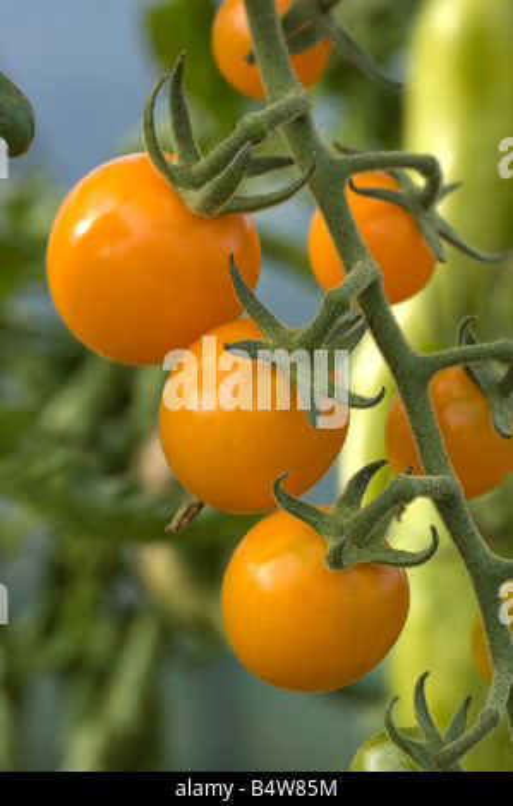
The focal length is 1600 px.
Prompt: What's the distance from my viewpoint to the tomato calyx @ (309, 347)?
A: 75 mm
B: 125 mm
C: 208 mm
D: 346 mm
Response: C: 208 mm

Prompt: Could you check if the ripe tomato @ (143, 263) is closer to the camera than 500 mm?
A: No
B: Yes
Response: B: Yes

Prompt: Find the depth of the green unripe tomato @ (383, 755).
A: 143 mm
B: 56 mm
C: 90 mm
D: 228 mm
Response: D: 228 mm

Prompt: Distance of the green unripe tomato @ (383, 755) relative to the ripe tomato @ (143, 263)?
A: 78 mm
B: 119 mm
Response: A: 78 mm

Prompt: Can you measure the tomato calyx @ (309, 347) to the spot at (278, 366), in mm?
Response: 5 mm.

